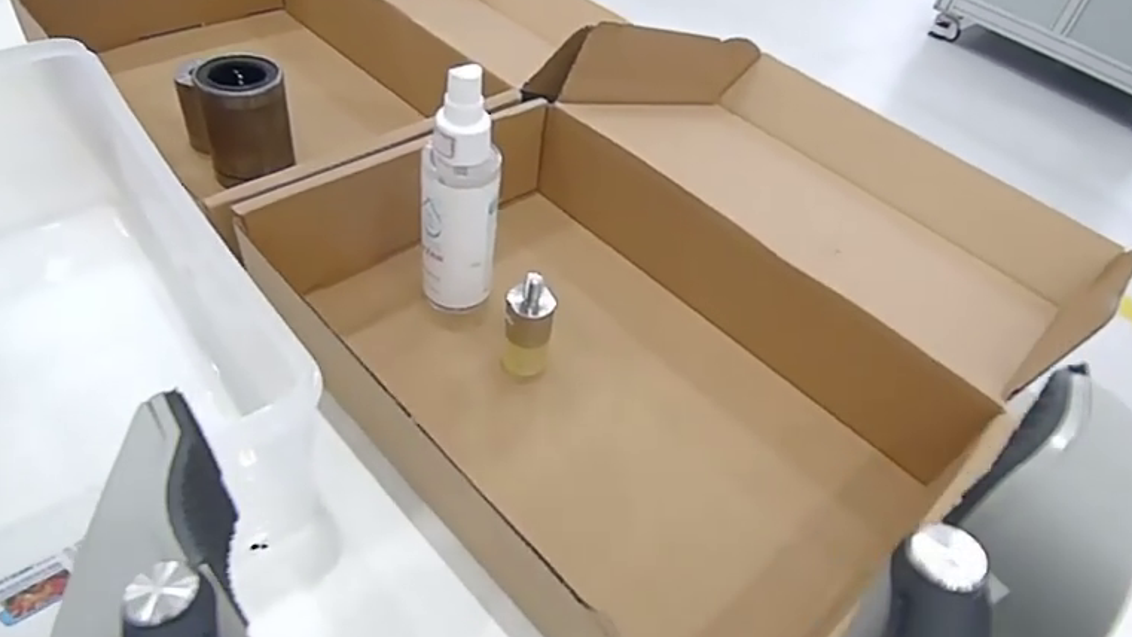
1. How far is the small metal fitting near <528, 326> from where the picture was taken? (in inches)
14.1
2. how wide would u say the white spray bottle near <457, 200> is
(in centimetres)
3.8
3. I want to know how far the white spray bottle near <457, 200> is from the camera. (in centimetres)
35.3
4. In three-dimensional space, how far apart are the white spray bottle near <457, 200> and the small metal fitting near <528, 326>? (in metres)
0.071
